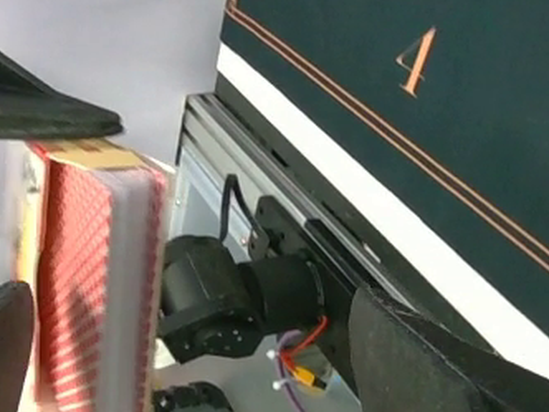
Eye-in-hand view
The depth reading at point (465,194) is 407 mm.
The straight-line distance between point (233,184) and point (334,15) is 184 mm.
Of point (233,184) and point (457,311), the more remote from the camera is point (233,184).
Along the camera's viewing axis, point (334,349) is 529 mm out.
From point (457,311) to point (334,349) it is 130 mm.
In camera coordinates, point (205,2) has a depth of 668 mm.
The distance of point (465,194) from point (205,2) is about 379 mm.
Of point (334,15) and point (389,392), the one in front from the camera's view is point (389,392).
